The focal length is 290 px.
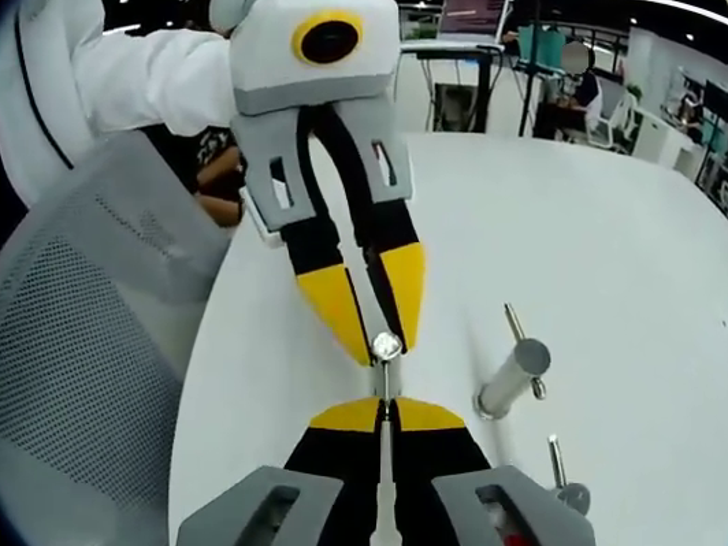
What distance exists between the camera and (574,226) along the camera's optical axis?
26.8 cm

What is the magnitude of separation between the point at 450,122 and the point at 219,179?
2096 mm

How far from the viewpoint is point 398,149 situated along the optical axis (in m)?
0.133

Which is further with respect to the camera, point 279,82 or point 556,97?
point 556,97

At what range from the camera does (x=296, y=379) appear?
17.6 centimetres

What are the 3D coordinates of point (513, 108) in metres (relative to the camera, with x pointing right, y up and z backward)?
(1.025, 1.132, -1.567)

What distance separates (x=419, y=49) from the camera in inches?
16.68

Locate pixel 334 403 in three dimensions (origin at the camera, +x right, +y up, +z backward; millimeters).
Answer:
(-18, -79, -164)

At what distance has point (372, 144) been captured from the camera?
0.131m

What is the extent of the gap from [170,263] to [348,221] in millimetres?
181

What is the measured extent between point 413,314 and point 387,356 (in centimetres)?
2.2

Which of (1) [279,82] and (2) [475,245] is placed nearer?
(1) [279,82]

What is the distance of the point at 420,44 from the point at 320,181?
36.3 cm

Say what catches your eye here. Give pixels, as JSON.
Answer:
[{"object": "cotter pin", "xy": [385, 377]}]

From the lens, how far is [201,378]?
17.7 centimetres

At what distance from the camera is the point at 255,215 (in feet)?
0.377

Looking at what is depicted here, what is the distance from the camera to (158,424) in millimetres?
158

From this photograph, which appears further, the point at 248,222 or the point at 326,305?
the point at 248,222
